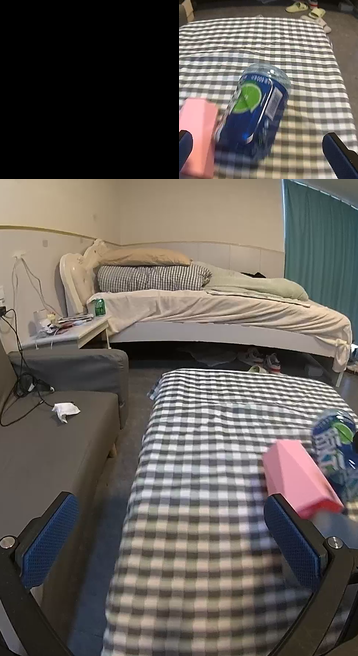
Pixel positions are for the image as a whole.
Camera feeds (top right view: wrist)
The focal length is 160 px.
* **farther item, the checked tablecloth at <258, 38> vs the cup at <256, 111>:** the checked tablecloth
* **the cup at <256, 111> width (real):** 0.062 m
